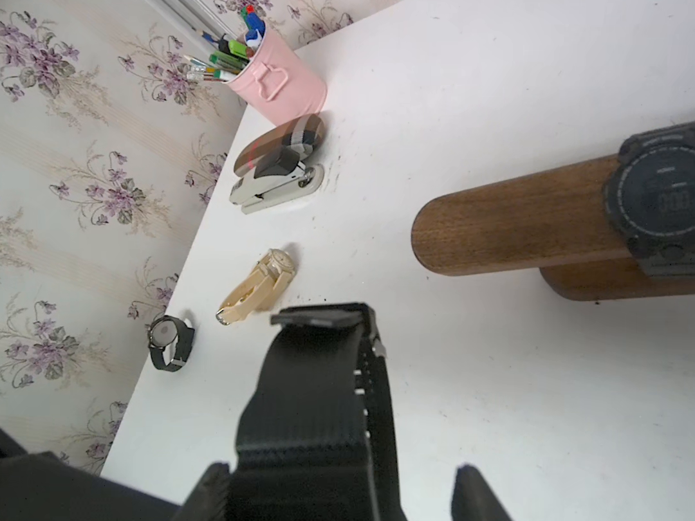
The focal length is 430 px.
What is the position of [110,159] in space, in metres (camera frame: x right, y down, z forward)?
(-0.372, -0.148, 0.667)

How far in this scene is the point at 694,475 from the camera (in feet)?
0.753

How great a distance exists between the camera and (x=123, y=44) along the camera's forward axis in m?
0.671

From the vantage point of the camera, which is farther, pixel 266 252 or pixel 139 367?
pixel 139 367

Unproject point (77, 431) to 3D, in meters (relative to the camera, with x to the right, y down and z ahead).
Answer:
(-0.405, 0.237, 0.652)

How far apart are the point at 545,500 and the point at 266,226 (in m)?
0.421

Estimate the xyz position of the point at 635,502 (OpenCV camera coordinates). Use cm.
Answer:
(15.5, 12.1, 24.0)

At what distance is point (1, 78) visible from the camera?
1.848 ft

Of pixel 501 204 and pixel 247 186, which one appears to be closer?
pixel 501 204

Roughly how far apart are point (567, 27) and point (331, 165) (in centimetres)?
27.6

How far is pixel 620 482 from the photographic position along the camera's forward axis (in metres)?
0.247

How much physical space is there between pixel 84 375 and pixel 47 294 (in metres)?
0.127

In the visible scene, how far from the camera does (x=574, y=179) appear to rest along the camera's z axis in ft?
0.771

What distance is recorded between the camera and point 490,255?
260 mm

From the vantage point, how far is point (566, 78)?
14.34 inches

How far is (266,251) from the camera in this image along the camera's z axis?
1.809 feet

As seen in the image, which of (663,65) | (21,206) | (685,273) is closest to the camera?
(685,273)

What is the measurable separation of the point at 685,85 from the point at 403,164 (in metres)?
0.233

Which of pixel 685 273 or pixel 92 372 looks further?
pixel 92 372

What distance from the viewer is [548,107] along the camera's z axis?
0.364 m

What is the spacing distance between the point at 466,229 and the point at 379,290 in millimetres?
152

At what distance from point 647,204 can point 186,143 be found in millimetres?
716

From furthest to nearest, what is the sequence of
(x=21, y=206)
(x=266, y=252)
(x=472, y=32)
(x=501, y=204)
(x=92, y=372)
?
(x=92, y=372)
(x=21, y=206)
(x=266, y=252)
(x=472, y=32)
(x=501, y=204)
